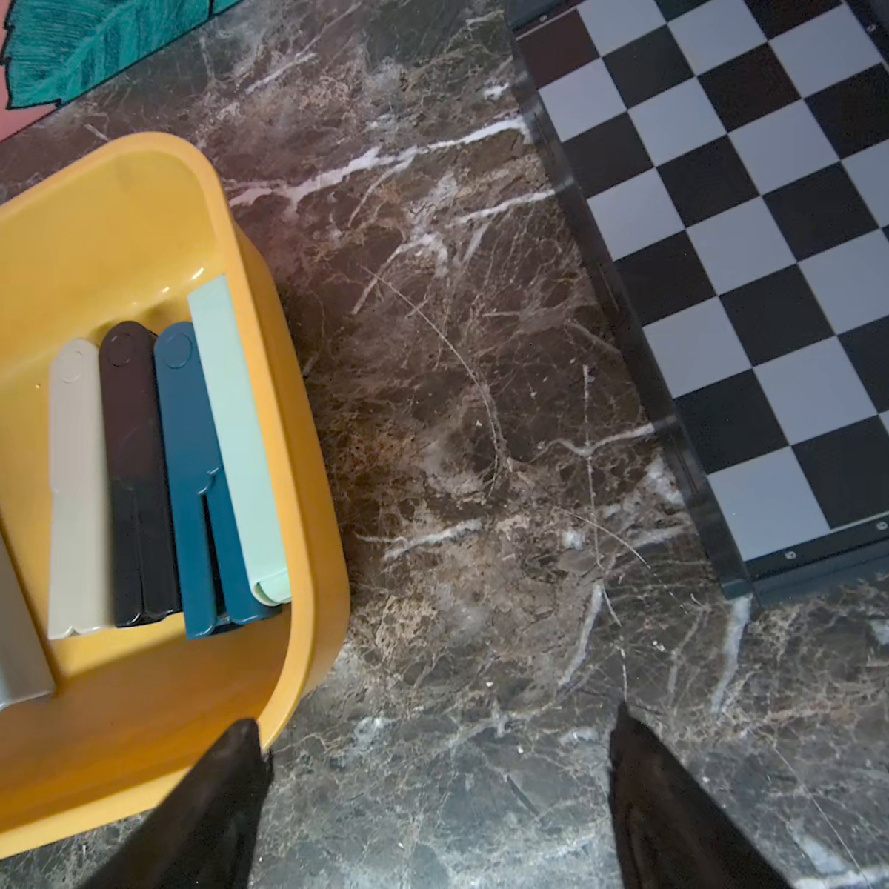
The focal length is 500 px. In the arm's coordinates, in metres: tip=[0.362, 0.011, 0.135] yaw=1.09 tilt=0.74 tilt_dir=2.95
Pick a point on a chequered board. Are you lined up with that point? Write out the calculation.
Chequered board: at (804, 269)
Where the gripper would land, going straight down: (506, 658)
Gap right in the image ~ 0.112 m
Gap up in the image ~ 0.129 m
Image right, in the arm's axes = (cos(yaw), sin(yaw)) = (cos(1.09), sin(1.09)) = (0.462, 0.887)
Image up, in the arm's axes = (-sin(yaw), cos(yaw)) = (-0.887, 0.462)
Move = gap right * image right + gap up * image up = 0.112 * (0.462, 0.887) + 0.129 * (-0.887, 0.462) = (-0.063, 0.159) m
Goal = tip + move = (0.362, 0.011) + (-0.063, 0.159) = (0.299, 0.170) m
Distance to move = sqrt((-0.063)**2 + 0.159**2) = 0.171 m
Lined up (within 0.02 m)? 0.171 >= 0.02, so no
